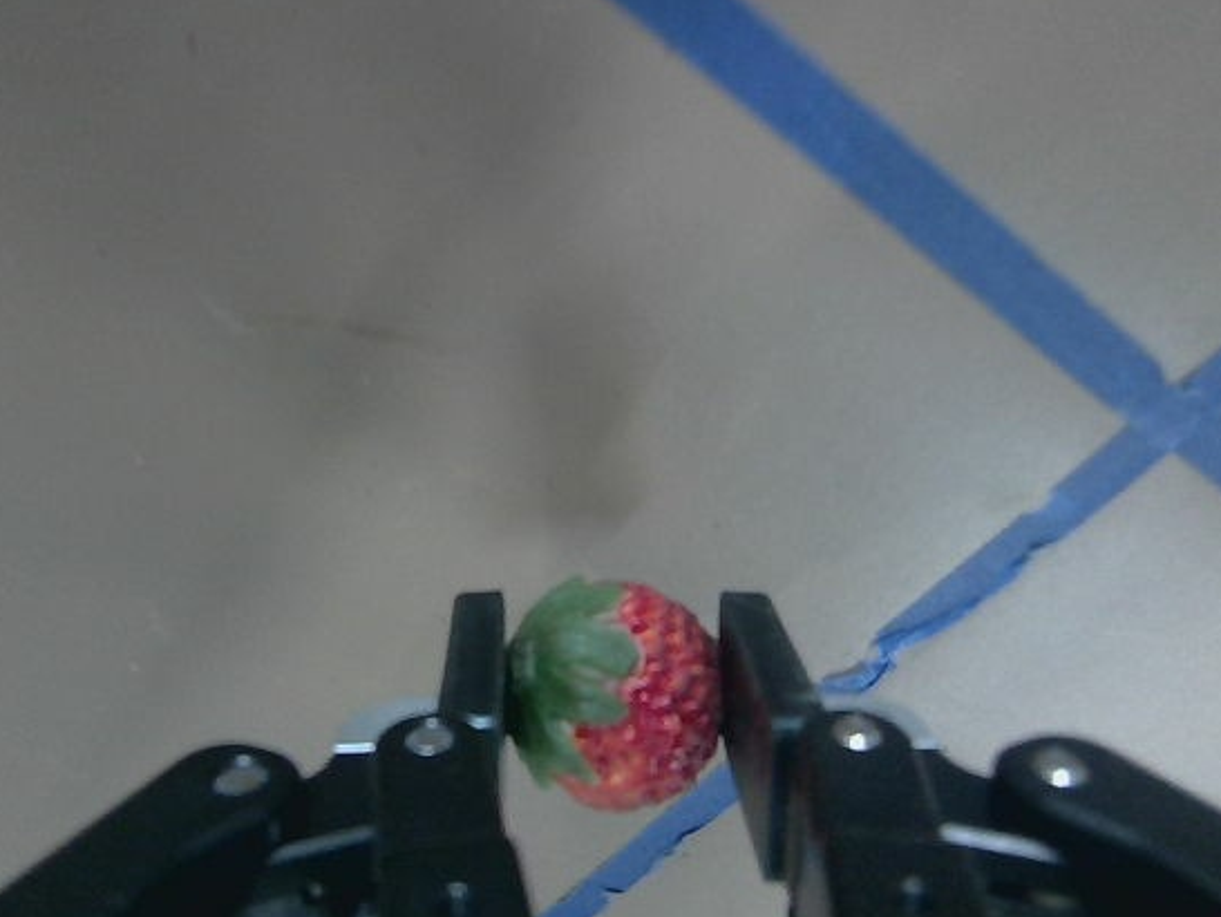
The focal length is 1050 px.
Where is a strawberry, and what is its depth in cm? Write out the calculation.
Pixel: (613, 705)
Opposite edges: (613, 582), (613, 808)
Apparent size = 808 - 582 = 226 px
Actual size ≈ 3.0 cm
Distance from the camera = focal length · actual size / apparent size = 1050 · 3.0 / 226 = 13.9 cm
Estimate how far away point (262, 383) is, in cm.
15.2
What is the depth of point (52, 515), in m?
0.166
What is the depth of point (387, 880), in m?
0.082
